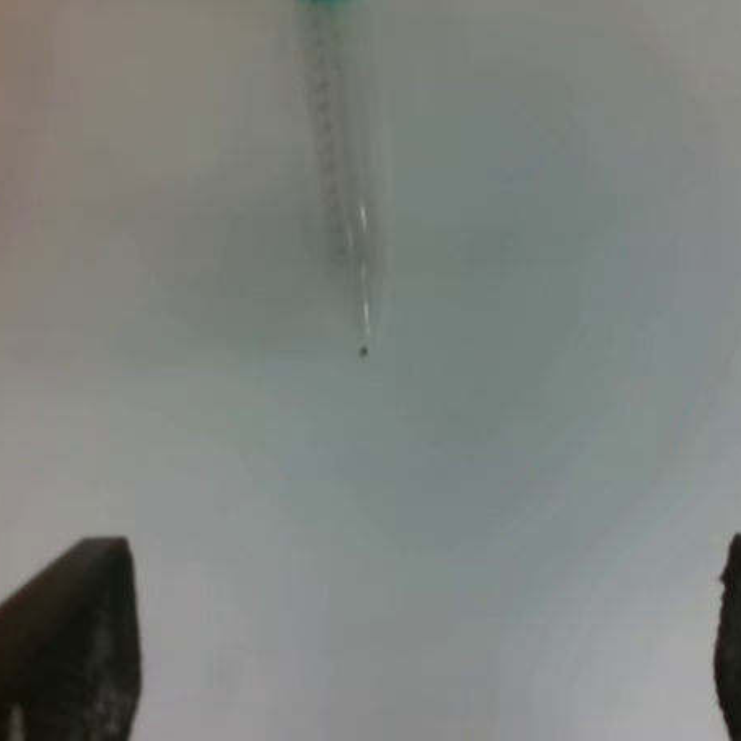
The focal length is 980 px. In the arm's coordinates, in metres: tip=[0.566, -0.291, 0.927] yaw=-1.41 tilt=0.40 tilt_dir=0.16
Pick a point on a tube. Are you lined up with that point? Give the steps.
Tube: at (341, 140)
Spot straight below the gripper: (404, 454)
Gap right in the picture ≈ -0.020 m
Gap up in the picture ≈ 0.102 m
Picture right, in the arm's axes = (cos(yaw), sin(yaw)) = (cos(-1.41), sin(-1.41)) = (0.160, -0.987)
Picture up, in the arm's axes = (-sin(yaw), cos(yaw)) = (0.987, 0.160)
Move = gap right * picture right + gap up * picture up = -0.020 * (0.160, -0.987) + 0.102 * (0.987, 0.160) = (0.097, 0.036) m
Target = tip + move = (0.566, -0.291) + (0.097, 0.036) = (0.663, -0.255) m
Distance to move = sqrt(0.097^2 + 0.036^2) = 0.103 m
Lined up (within 0.02 m)? 0.103 >= 0.02, so no
